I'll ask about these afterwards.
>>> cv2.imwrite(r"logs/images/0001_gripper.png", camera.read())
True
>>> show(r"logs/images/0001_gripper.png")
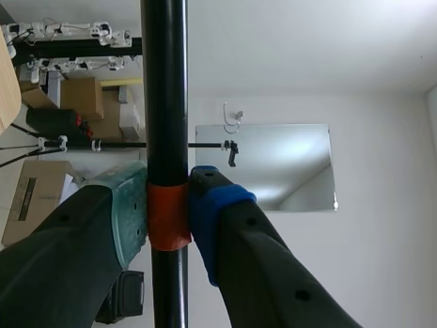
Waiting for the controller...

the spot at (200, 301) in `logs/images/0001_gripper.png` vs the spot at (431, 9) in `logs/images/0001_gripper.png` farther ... spot at (200, 301) in `logs/images/0001_gripper.png`
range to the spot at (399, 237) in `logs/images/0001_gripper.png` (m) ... 2.3
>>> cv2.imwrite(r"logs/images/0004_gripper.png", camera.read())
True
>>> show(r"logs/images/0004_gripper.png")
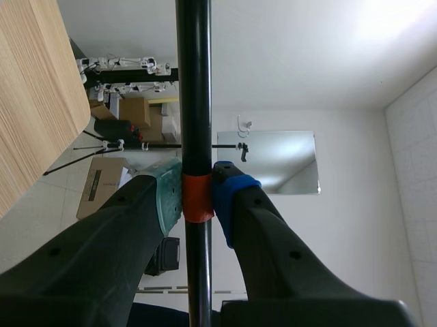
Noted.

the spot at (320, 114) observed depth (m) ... 2.5
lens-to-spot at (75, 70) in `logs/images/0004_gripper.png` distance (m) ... 0.5
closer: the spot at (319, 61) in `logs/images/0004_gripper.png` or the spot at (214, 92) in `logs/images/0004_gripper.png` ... spot at (319, 61) in `logs/images/0004_gripper.png`
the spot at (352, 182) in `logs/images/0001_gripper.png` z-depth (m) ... 2.4
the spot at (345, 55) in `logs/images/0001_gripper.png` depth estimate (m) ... 2.1
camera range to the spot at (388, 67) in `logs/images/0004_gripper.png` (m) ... 1.9
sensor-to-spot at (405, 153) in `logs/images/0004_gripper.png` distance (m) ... 2.2
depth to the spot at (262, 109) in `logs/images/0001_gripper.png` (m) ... 2.5
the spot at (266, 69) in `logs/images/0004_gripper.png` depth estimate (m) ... 1.9
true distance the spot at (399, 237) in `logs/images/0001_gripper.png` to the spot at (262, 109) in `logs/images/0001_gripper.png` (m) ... 1.2
